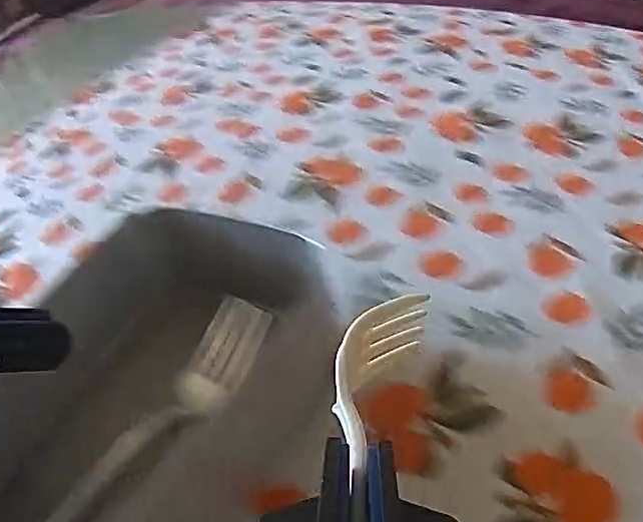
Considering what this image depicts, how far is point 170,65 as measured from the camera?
647 mm

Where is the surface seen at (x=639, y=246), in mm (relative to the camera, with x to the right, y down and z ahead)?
(170, -10, 301)

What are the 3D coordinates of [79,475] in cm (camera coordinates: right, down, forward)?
(-10.9, 9.3, 24.8)

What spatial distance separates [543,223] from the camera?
1.078 ft

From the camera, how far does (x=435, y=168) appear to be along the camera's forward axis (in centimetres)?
38.9

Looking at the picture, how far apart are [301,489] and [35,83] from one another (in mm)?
699

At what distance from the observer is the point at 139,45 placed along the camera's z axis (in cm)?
74.1

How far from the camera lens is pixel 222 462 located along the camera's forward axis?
20.3 centimetres

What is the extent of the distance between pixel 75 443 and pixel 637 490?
243mm

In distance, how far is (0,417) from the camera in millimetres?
248

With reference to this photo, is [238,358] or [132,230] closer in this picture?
[238,358]

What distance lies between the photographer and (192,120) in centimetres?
51.1

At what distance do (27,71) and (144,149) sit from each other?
0.444 metres

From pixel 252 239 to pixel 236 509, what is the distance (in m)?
0.122

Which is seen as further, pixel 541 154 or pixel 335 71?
pixel 335 71

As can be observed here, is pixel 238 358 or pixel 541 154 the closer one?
pixel 238 358

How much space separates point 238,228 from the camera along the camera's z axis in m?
0.286

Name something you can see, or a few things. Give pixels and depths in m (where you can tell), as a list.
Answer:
- white plastic fork (377, 335): 0.171 m
- metal fork (199, 393)
